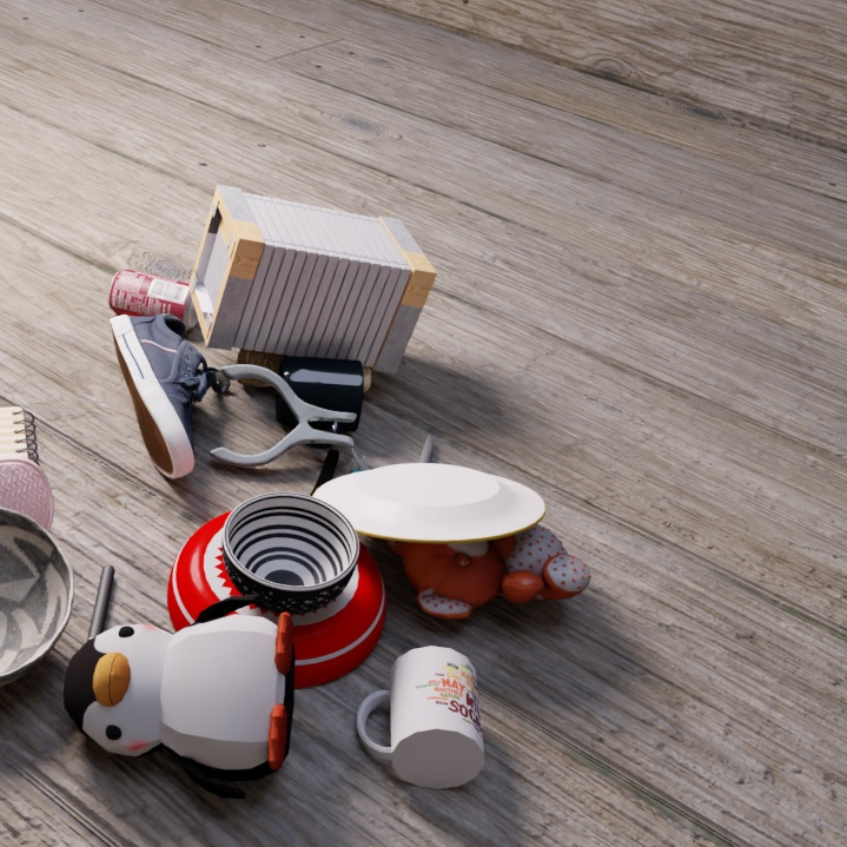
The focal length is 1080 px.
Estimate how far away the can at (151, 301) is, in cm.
143.5
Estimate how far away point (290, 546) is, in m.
0.93
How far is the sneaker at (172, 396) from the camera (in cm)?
124.2
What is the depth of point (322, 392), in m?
1.22
